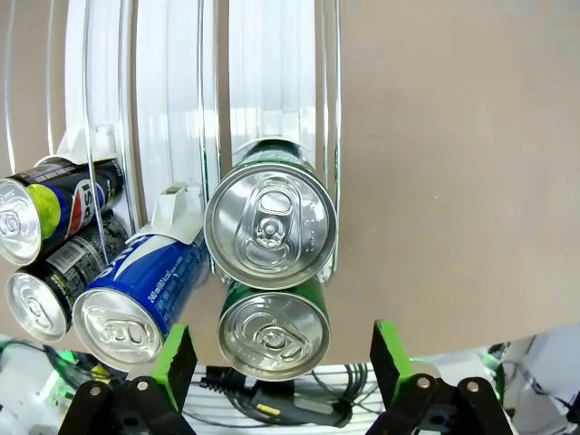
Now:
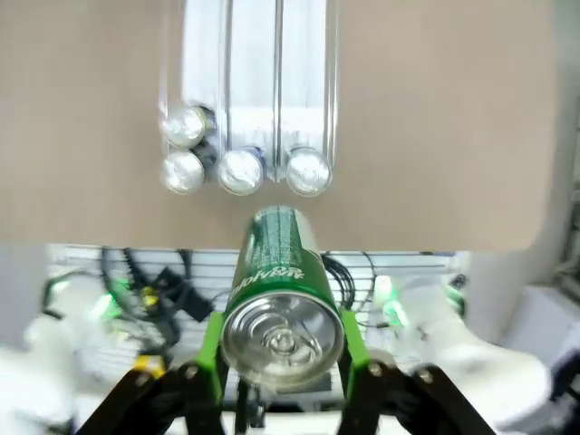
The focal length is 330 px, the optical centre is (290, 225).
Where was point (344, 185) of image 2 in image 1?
[355, 272]
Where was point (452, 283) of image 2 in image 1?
[492, 350]
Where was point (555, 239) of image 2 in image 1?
out of view
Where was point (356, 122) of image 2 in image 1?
[378, 161]
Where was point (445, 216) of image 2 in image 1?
[508, 299]
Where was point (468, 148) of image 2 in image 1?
[551, 194]
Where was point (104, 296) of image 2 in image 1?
[52, 373]
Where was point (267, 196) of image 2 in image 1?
[221, 294]
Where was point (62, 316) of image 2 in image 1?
[1, 407]
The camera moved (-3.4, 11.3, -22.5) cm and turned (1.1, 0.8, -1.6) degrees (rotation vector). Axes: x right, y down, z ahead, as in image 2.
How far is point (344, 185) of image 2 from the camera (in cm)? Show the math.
In image 1: (355, 272)
Lens distortion: small
Without the rotation = (355, 272) rotated by (-1.1, -0.8, 1.6) degrees = (349, 280)
Disparity in y = 280 - 185 = 95 px
Pixels from centre = 280 - 225 = 55 px
Depth = (focal length * move down - pixels from centre * move ahead) / disparity = (330 * 11.3 - 55 * (-22.5)) / 95 = (3729 - (-1237.5)) / 95 = 4966.5 / 95 = 52.3 cm
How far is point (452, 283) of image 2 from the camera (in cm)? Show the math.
In image 1: (492, 350)
Lens distortion: too large to triangulate
Depth: about 73.5 cm
